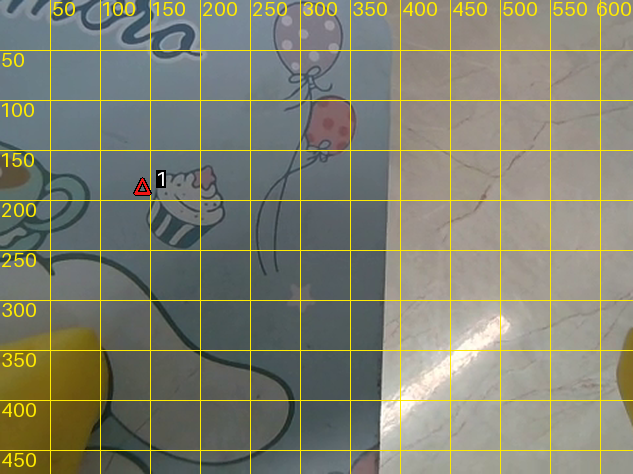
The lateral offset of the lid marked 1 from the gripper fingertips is 4.2 centimetres to the left.
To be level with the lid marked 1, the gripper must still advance 1.9 centimetres.
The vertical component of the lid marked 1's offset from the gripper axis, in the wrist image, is 2.4 centimetres up.
